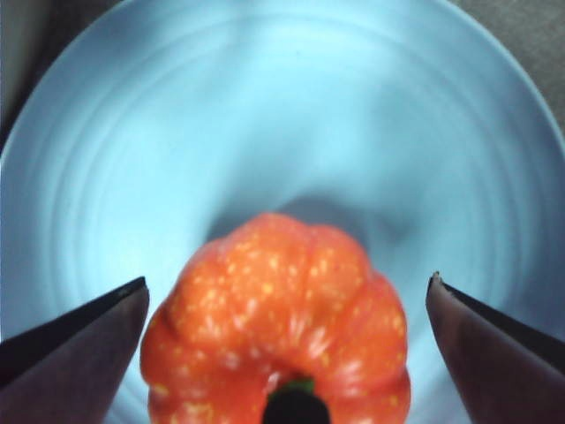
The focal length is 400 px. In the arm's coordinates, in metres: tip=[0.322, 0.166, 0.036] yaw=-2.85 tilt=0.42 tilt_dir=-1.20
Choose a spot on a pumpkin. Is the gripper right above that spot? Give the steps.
Pumpkin: at (278, 318)
Where the gripper would land: (289, 287)
Error right in the image ~ -0.002 m
Error up in the image ~ -0.003 m
Image right, in the arm's axes = (cos(yaw), sin(yaw)) = (cos(-2.85), sin(-2.85)) = (-0.958, -0.287)
Image up, in the arm's axes = (-sin(yaw), cos(yaw)) = (0.287, -0.958)
Move = error right * image right + error up * image up = -0.002 * (-0.958, -0.287) + (-0.003) * (0.287, -0.958) = (0.001, 0.003) m
Goal = tip + move = (0.322, 0.166) + (0.001, 0.003) = (0.323, 0.169) m
Distance to move = sqrt(0.001**2 + 0.003**2) = 0.003 m
Lined up (within 0.02 m)? 0.003 < 0.02, so yes
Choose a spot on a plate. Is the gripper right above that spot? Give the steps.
Plate: at (264, 106)
Where the gripper would land: (289, 287)
Error right in the image ~ -0.011 m
Error up in the image ~ 0.068 m
Image right, in the arm's axes = (cos(yaw), sin(yaw)) = (cos(-2.85), sin(-2.85)) = (-0.958, -0.287)
Image up, in the arm's axes = (-sin(yaw), cos(yaw)) = (0.287, -0.958)
Move = error right * image right + error up * image up = -0.011 * (-0.958, -0.287) + 0.068 * (0.287, -0.958) = (0.030, -0.062) m
Goal = tip + move = (0.322, 0.166) + (0.030, -0.062) = (0.352, 0.104) m
Distance to move = sqrt(0.030**2 + (-0.062)**2) = 0.069 m
Lined up (within 0.02 m)? 0.069 >= 0.02, so no
